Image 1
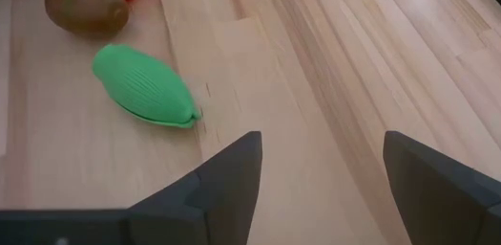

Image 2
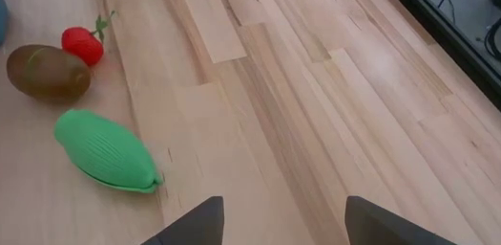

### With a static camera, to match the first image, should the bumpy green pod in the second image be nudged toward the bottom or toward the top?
Toward the top

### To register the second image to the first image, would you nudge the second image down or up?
Up

